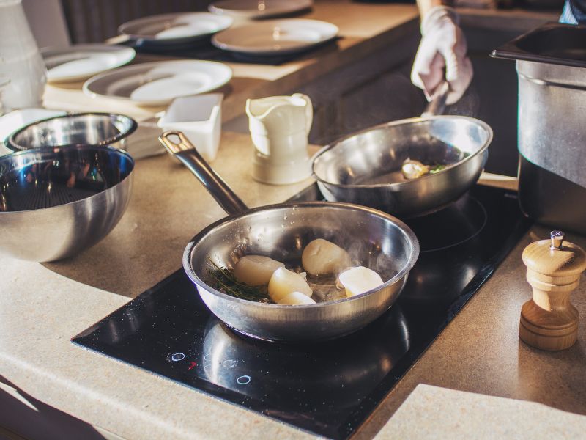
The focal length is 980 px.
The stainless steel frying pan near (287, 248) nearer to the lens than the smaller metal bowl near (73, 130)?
yes
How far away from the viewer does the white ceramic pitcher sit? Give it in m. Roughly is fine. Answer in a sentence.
Its depth is about 1.3 m.
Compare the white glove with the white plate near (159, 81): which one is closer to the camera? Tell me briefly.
Looks like the white glove.
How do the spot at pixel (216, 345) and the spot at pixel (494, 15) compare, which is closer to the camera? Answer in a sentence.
It looks like the spot at pixel (216, 345) is nearer.
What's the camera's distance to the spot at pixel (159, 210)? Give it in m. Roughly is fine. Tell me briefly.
Somewhere near 1.3 m.
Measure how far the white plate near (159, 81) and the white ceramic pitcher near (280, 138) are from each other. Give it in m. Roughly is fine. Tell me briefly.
Best guess: 0.5 m.
